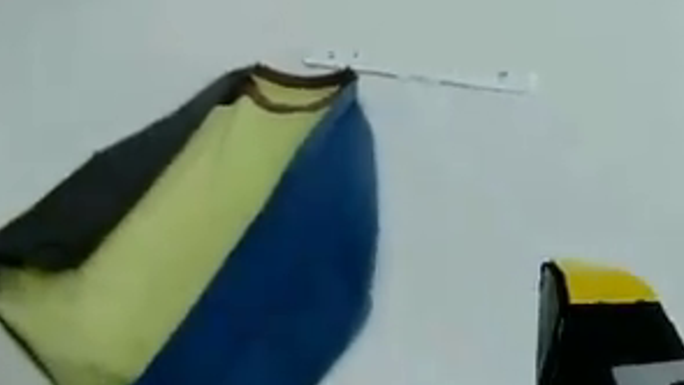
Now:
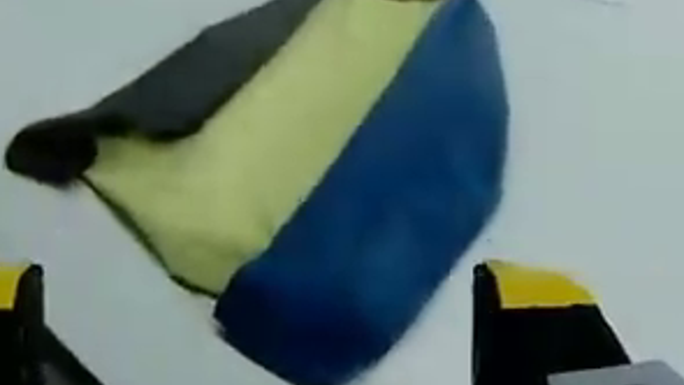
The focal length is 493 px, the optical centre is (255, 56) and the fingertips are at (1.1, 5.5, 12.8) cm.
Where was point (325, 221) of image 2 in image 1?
[197, 346]
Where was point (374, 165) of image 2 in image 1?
[245, 289]
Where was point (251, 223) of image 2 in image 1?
[130, 349]
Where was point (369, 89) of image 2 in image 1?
[245, 211]
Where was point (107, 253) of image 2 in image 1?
[10, 374]
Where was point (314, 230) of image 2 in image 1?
[187, 355]
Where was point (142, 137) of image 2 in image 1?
[36, 269]
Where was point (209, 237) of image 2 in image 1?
[94, 363]
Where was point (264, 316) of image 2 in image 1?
out of view
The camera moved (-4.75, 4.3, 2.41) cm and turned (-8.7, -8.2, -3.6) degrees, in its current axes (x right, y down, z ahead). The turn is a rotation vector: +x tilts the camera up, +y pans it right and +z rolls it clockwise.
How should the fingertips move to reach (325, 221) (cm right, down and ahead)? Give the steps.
Same point in image 1: (197, 346)
Lens distortion: too large to triangulate
Estimated depth ≈ 26.8 cm
Right of the camera ≈ 4.0 cm
Down from the camera ≈ 9.5 cm
From the fingertips = (right, down, depth) - fingertips = (4.0, 9.5, 26.8) - (1.1, 5.5, 12.8) = (2.9, 4.0, 14.0) cm
Between the fingers? no
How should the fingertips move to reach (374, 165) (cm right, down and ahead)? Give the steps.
Same point in image 1: (245, 289)
Lens distortion: too large to triangulate
Estimated depth ≈ 30.4 cm
Right of the camera ≈ 7.7 cm
Down from the camera ≈ 7.0 cm
From the fingertips = (right, down, depth) - fingertips = (7.7, 7.0, 30.4) - (1.1, 5.5, 12.8) = (6.6, 1.5, 17.6) cm
Between the fingers? no
